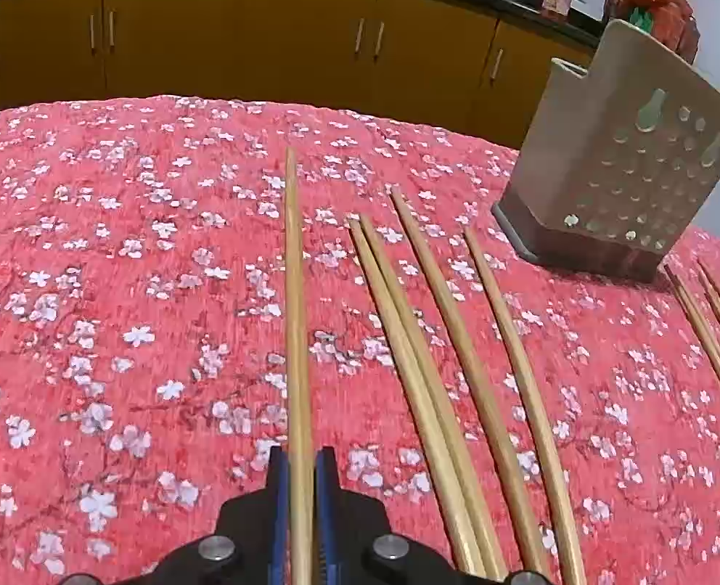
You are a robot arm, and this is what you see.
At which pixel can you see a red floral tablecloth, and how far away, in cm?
column 13, row 352, 12 cm
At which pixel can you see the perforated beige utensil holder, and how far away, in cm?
column 629, row 170, 20 cm
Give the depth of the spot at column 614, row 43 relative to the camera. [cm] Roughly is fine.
16 cm
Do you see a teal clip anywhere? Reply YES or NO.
NO
